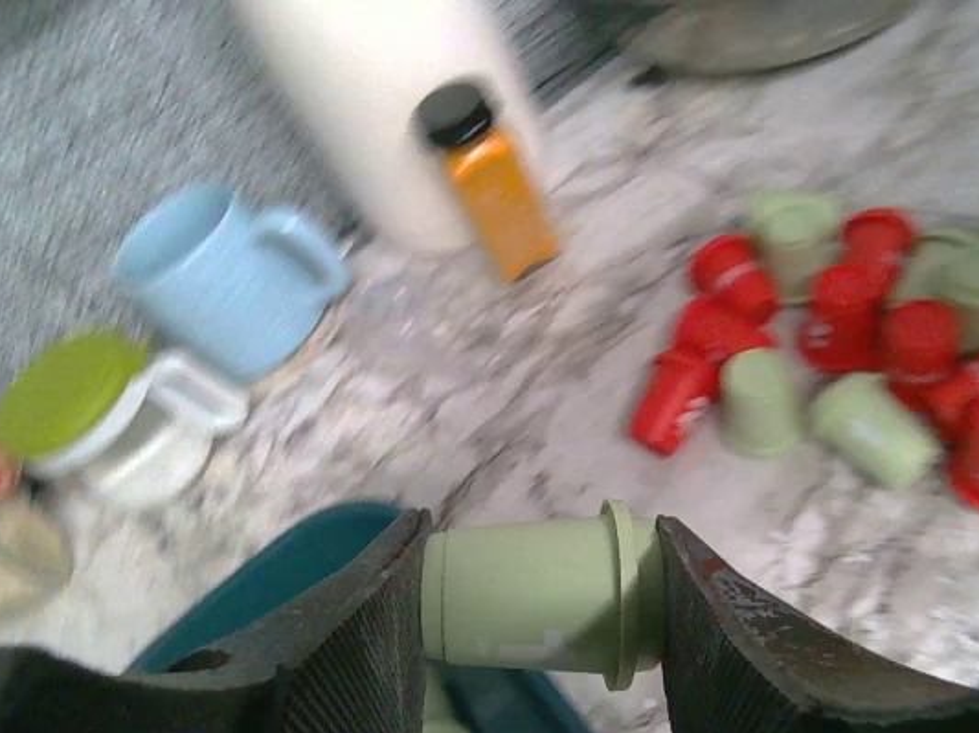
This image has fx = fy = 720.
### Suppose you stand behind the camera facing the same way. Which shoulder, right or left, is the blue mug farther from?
right

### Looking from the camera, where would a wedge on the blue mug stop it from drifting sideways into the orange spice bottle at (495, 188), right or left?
right

